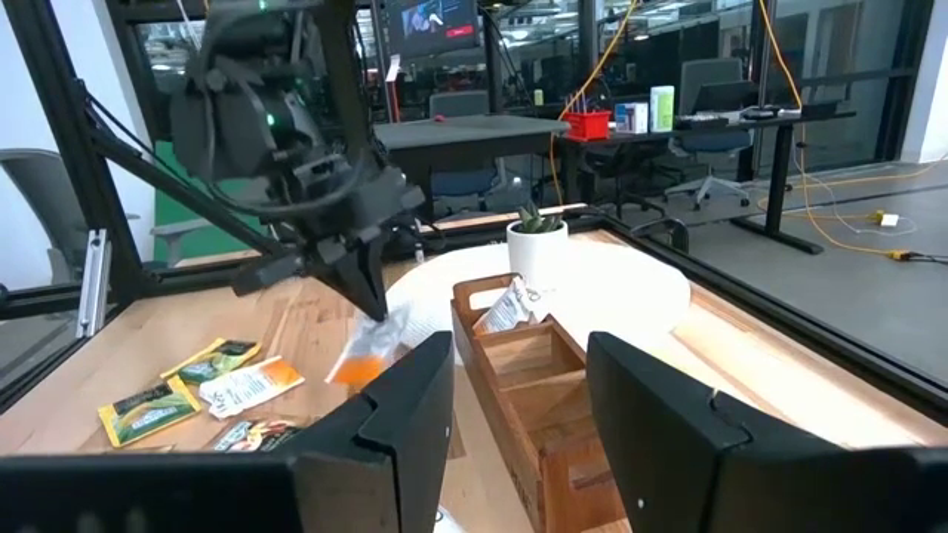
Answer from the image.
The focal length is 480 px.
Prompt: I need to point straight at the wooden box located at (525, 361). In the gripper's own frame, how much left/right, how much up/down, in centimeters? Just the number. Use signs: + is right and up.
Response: [2.5, -16.2]

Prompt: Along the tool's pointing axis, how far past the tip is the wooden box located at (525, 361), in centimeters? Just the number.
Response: 25.8

